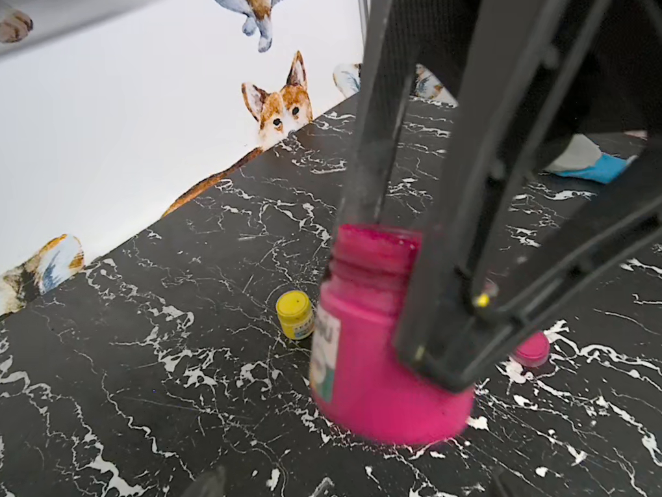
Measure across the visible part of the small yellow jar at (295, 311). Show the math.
True size: about 4.5 cm
Opposite edges: (290, 291), (302, 339)
Size in pixels = sqrt((302 - 290)^2 + (339 - 291)^2) = 49 px
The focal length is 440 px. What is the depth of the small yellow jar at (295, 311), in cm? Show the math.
Depth = focal length * true size / size in pixels = 440 * 4.5 / 49 = 40.4 cm
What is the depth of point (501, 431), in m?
0.340
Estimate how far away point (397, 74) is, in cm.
9.7
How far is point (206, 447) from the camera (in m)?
0.362
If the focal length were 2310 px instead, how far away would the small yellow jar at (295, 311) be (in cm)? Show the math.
Depth = focal length * true size / size in pixels = 2310 * 4.5 / 49 = 212.1 cm
